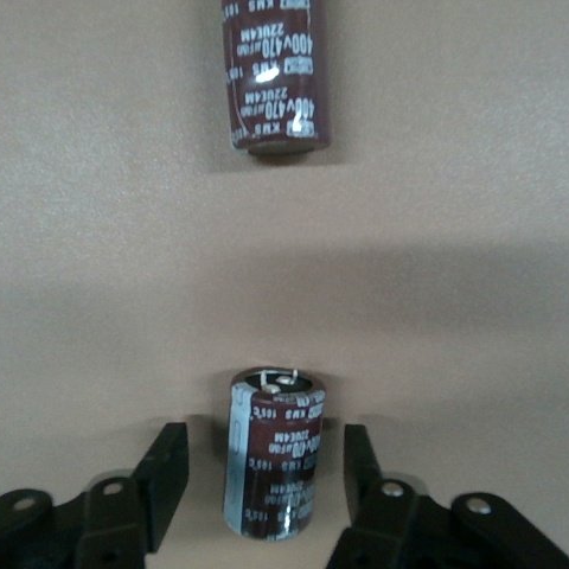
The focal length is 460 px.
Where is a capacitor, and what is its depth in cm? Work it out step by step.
Position in the image: (275, 456)
Endpoints: (268, 540), (279, 367)
Size in pixels = √((279 − 268)² + (540 − 367)²) = 173 px
Physical size ≈ 5.3 cm
Distance from the camera = focal length × physical size ÷ size in pixels = 460 × 5.3 ÷ 173 = 14.1 cm
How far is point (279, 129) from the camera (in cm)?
12.3
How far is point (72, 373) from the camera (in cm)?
16.1
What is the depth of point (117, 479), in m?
0.121
